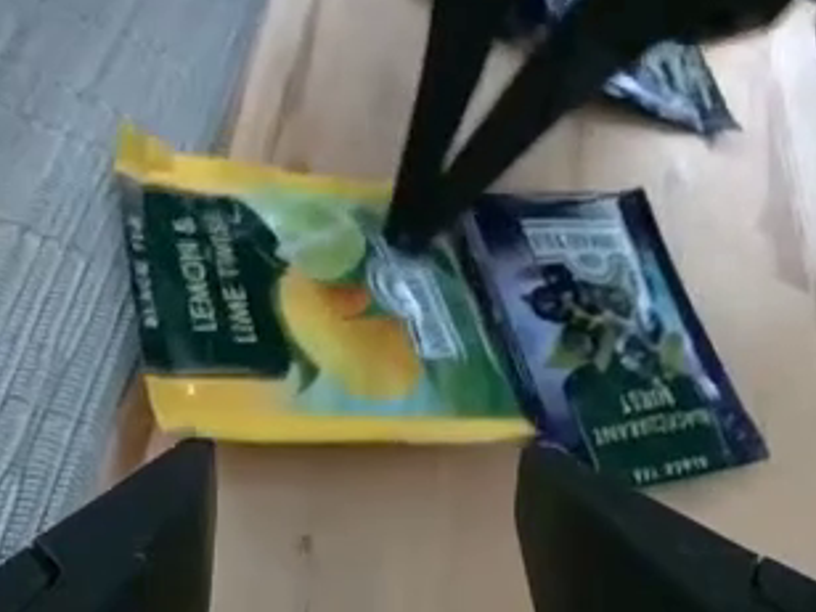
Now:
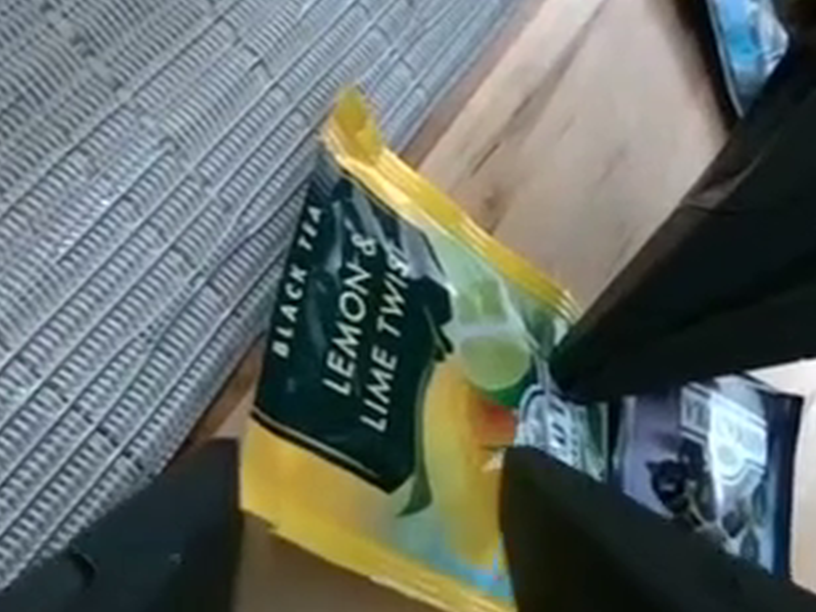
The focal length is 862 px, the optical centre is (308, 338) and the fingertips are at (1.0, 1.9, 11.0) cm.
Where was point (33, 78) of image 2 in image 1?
out of view
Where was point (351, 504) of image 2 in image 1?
[254, 400]
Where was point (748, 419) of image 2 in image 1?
[597, 226]
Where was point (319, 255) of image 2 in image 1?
[154, 250]
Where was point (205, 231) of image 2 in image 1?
[70, 268]
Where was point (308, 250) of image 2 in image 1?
[143, 250]
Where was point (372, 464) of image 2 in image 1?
[257, 365]
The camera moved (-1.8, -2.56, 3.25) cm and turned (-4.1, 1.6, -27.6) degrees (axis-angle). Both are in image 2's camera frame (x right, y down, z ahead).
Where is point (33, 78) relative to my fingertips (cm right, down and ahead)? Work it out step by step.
Match in image 1: out of view, so can't triangulate
Depth: about 10.1 cm
Right of the camera = (x - centre x) * depth / focal length = (33 - 308) * 10.1 / 862 = -3.2 cm
Down from the camera = (y - centre y) * depth / focal length = (78 - 338) * 10.1 / 862 = -3.0 cm
From the fingertips = (right, down, depth) - fingertips = (-3.2, -3.0, 10.1) - (1.0, 1.9, 11.0) = (-4.2, -4.9, -0.9) cm
Would the fingertips close on that exact spot? no
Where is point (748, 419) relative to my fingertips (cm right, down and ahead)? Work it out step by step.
Match in image 1: (597, 226)
Lens distortion: small
Corrected for the turn = (597, 226) rotated by (4.1, -1.6, 27.6) degrees = (606, 308)
Shift in x = 606 - 748 = -142 px
Pixels from centre = 606 - 308 = 298 px
Depth = (focal length * move right - pixels from centre * move ahead) / shift = (862 * (-1.8) - 298 * 3.25) / (-142) = (-1551.6 - 968.5) / (-142) = -2520.1 / (-142) = 17.7 cm
Right of the camera = (x - centre x) * depth / focal length = (748 - 308) * 17.7 / 862 = 9.0 cm
Down from the camera = (y - centre y) * depth / focal length = (419 - 338) * 17.7 / 862 = 1.7 cm
From the fingertips = (right, down, depth) - fingertips = (9.0, 1.7, 17.7) - (1.0, 1.9, 11.0) = (8.0, -0.2, 6.7) cm
Would the fingertips close on that exact spot? no
